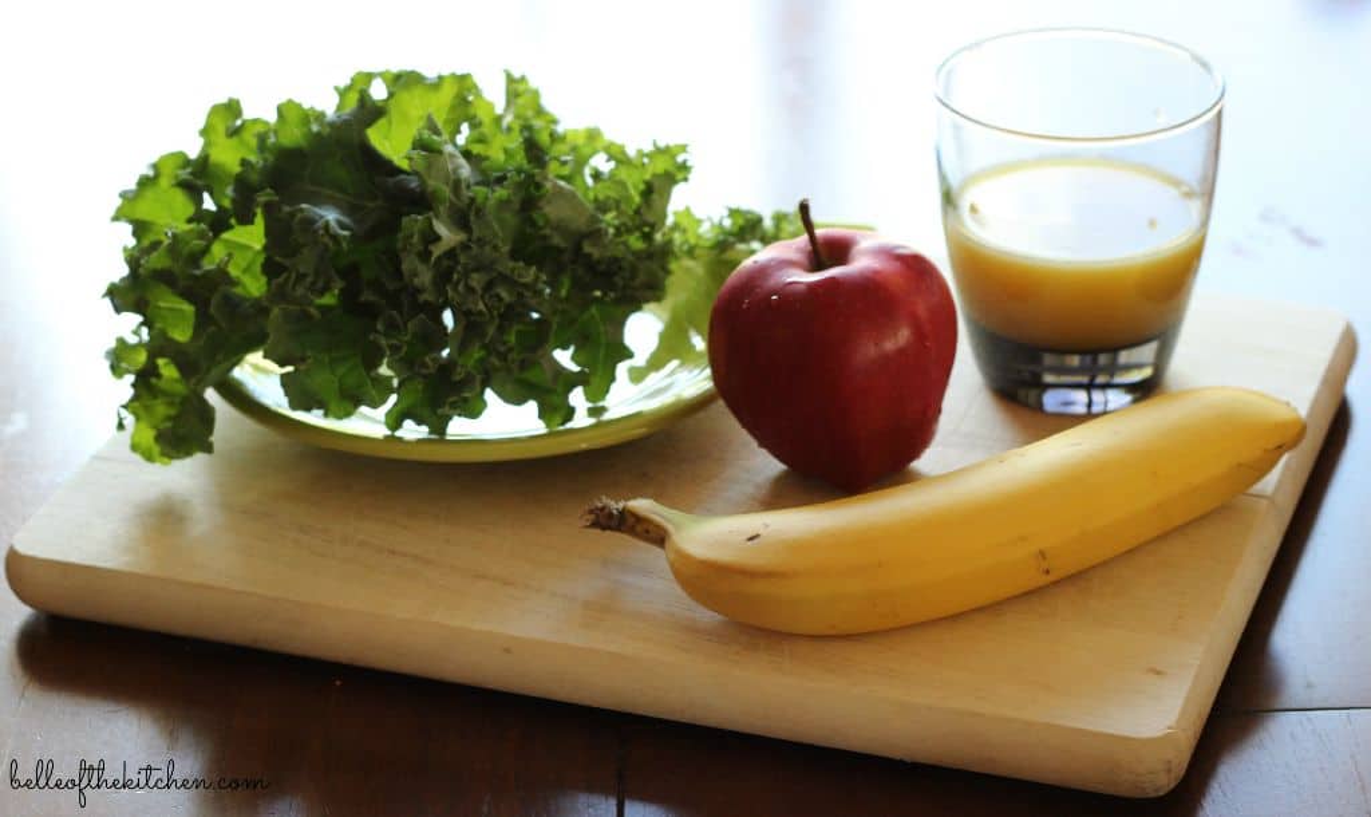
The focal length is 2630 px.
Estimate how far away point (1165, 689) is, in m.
0.696
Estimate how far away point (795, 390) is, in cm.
76.9
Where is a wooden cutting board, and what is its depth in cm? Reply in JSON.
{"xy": [629, 615], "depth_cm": 73.6}
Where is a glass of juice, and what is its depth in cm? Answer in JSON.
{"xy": [1077, 208], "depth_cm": 82.1}
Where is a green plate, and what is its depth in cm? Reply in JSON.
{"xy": [501, 422], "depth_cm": 82.4}
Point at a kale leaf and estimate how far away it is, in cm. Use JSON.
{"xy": [407, 257], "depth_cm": 76.5}
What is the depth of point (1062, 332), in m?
0.821
